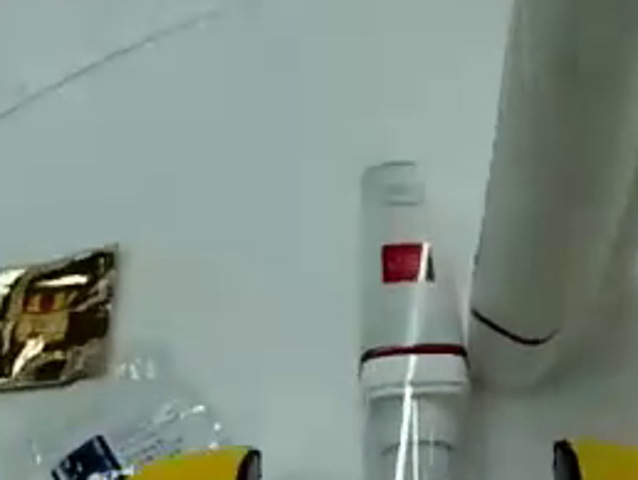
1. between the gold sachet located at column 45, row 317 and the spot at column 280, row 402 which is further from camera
gold sachet located at column 45, row 317
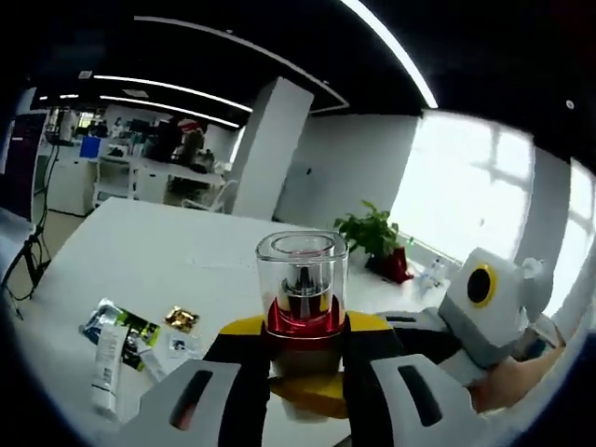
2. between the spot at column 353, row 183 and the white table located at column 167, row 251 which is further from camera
spot at column 353, row 183
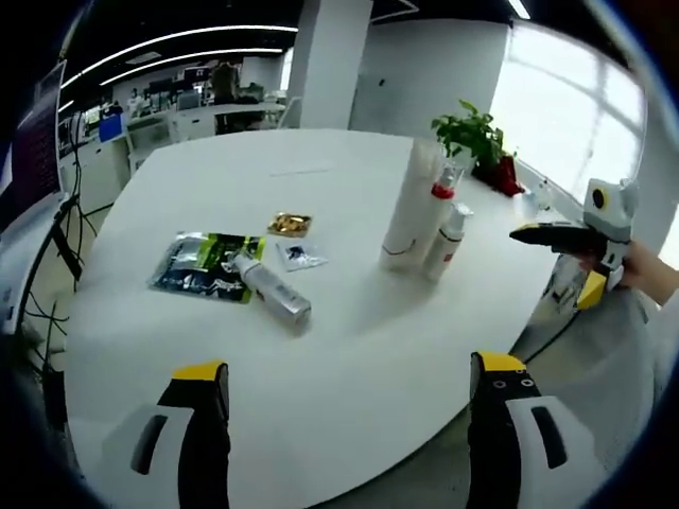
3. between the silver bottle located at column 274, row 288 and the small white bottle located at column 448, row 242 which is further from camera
small white bottle
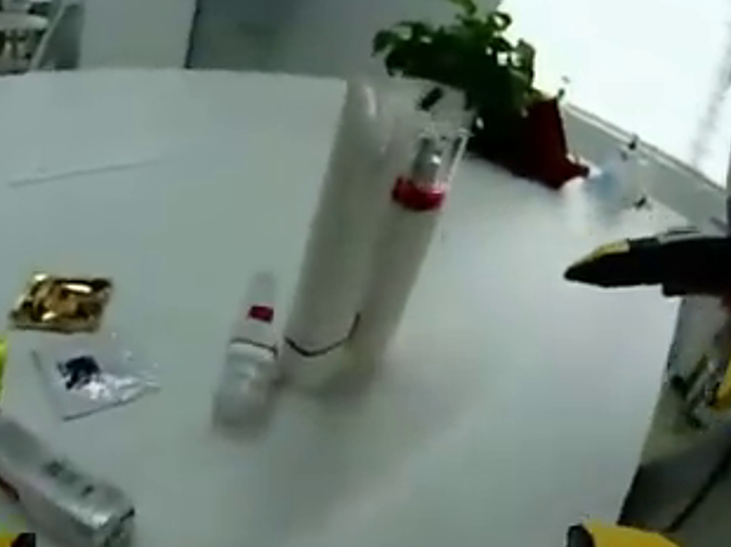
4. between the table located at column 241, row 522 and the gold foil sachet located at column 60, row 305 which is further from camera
gold foil sachet
